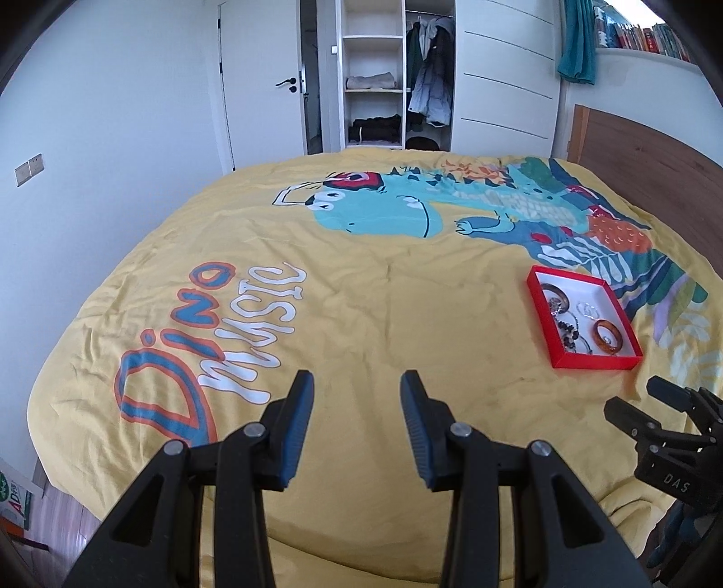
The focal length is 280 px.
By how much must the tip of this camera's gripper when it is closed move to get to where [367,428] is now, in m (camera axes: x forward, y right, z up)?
(0.147, 0.011, -0.098)

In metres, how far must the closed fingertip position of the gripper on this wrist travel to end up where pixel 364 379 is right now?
0.204

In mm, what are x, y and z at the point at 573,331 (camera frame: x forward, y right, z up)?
(370, 371, -45)

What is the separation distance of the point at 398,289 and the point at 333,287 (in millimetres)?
109

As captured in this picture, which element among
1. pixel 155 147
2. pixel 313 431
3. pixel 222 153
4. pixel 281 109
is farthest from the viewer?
pixel 222 153

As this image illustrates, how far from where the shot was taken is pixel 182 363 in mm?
327

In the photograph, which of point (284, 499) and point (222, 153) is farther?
point (222, 153)

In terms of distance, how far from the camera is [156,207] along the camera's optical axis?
4.475ft

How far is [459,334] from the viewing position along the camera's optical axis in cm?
38.3

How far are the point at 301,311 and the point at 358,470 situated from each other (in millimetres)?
247

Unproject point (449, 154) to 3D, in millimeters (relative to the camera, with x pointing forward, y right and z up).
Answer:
(1161, 447, 735)

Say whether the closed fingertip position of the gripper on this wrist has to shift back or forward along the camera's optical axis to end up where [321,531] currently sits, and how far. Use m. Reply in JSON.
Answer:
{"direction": "forward", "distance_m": 0.064}

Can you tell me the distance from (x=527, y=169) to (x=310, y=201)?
97.8cm

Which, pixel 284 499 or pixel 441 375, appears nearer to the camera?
pixel 284 499

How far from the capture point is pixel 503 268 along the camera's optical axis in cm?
49.1

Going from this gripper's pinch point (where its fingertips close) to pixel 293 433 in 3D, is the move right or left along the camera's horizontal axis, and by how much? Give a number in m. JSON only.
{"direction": "left", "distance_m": 0.020}

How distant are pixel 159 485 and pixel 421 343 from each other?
352 mm

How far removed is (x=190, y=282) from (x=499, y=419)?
0.568 meters

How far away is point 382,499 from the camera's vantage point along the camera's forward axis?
21.9 centimetres

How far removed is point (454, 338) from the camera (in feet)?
1.240

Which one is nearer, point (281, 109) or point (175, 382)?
point (175, 382)

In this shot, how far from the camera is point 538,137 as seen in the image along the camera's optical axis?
126.3 centimetres

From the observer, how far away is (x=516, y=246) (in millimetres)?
537

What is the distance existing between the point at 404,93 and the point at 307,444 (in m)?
1.759

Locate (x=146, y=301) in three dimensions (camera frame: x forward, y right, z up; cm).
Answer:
(44.1, -42.6, 0.7)

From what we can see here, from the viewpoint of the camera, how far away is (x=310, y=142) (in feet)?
5.698

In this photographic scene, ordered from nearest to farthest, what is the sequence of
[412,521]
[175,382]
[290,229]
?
[412,521], [175,382], [290,229]
